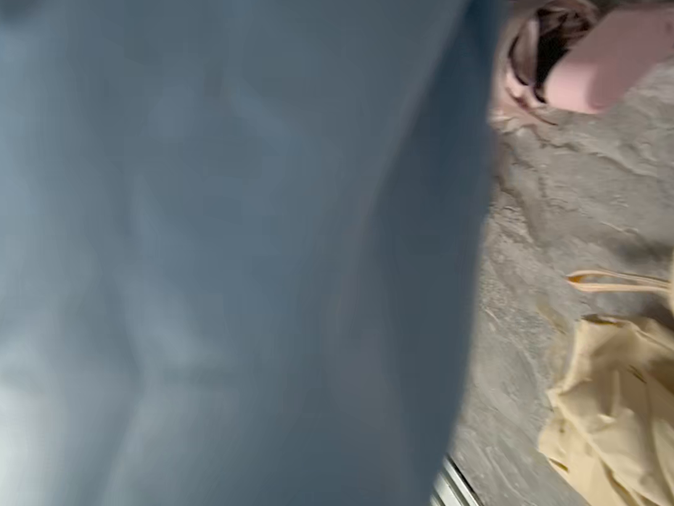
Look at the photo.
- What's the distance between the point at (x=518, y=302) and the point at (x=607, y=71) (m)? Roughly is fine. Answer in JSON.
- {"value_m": 0.15}
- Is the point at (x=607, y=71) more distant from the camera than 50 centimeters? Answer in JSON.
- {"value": false}
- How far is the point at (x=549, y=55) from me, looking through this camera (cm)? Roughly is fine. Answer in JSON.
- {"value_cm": 29}
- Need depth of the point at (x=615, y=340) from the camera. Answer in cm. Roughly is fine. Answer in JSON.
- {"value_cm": 28}
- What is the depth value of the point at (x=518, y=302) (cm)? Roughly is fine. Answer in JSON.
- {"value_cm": 35}
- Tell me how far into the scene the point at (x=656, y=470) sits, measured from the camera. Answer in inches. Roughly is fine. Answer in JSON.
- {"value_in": 9}
